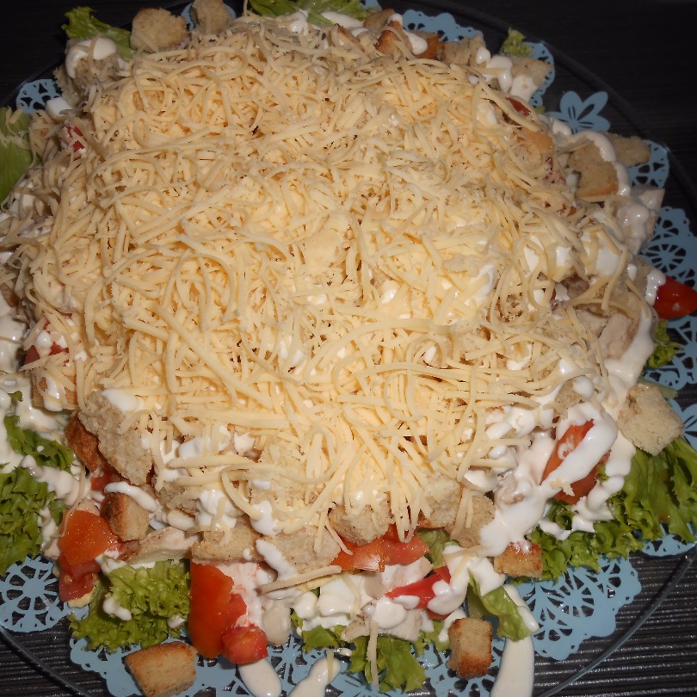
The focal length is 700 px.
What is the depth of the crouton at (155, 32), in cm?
29.8
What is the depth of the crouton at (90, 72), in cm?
28.7
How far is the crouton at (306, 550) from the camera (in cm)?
21.4
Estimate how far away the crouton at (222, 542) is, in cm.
20.6
